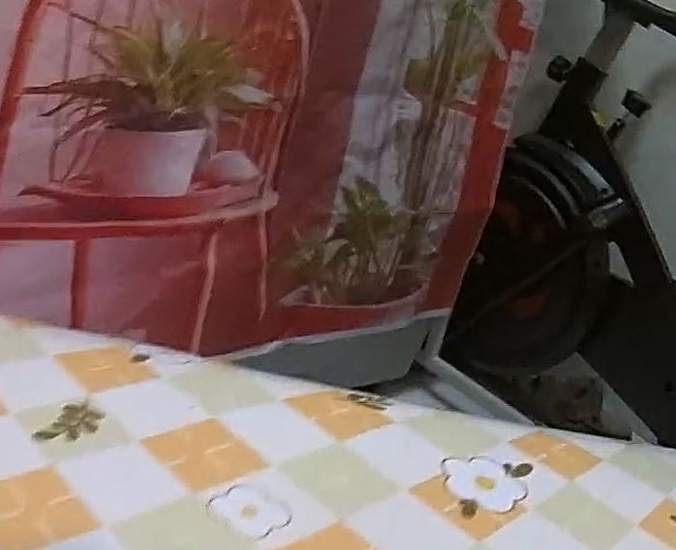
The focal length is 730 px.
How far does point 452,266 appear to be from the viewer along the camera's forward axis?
1.360 meters

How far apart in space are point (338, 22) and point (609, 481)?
0.712 metres

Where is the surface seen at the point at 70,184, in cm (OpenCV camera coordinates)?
(-30.0, -11.1, 79.0)

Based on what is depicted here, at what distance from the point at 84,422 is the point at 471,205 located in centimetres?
101.9

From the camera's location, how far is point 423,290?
4.383ft

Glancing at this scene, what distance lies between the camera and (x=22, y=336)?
47.2cm

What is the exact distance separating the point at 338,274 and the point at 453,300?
345mm

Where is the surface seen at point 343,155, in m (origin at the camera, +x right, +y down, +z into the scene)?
(0.009, -0.177, 1.067)

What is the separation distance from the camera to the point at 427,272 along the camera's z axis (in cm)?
131.3

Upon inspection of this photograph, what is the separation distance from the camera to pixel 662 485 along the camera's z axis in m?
0.474

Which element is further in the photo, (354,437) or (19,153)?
(19,153)

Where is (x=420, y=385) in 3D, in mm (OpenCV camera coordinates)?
(168, 222, 1462)

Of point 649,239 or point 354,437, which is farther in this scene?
point 649,239

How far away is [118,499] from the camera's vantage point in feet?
1.135

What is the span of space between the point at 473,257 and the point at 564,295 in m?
0.216

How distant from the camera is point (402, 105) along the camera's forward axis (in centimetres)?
110.3

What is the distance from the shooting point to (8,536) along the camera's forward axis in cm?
30.2

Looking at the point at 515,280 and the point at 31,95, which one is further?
the point at 515,280

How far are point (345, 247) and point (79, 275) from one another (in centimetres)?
44.8

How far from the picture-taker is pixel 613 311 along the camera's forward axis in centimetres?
130.6

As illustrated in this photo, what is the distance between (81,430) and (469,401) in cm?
112.7

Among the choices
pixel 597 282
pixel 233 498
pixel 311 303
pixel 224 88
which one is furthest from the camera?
pixel 597 282

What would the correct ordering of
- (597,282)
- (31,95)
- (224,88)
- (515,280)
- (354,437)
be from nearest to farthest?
(354,437)
(31,95)
(224,88)
(597,282)
(515,280)
